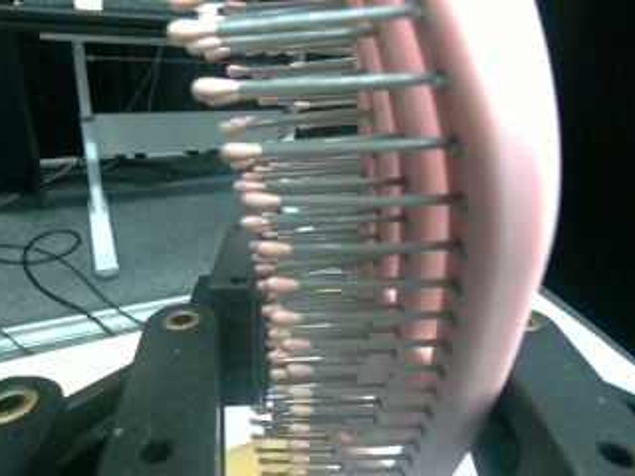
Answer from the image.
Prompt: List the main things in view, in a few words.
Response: hairbrush, black gripper, table leg, cable, carpet

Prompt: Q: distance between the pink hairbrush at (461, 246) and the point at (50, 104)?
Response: The distance separating the pink hairbrush at (461, 246) and the point at (50, 104) is roughly 1.74 m.

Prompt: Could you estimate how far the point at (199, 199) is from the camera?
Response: The range from the camera to the point at (199, 199) is 1.78 m.

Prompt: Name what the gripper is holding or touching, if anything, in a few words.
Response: a pink hairbrush

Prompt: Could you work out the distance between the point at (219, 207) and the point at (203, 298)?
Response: The estimated distance from the point at (203, 298) to the point at (219, 207) is 1.71 m.

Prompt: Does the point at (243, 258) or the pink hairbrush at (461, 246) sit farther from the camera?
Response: Of the point at (243, 258) and the pink hairbrush at (461, 246), the more distant from the viewpoint is the point at (243, 258).

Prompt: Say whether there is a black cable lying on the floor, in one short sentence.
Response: Yes, a black cable lies on the floor.

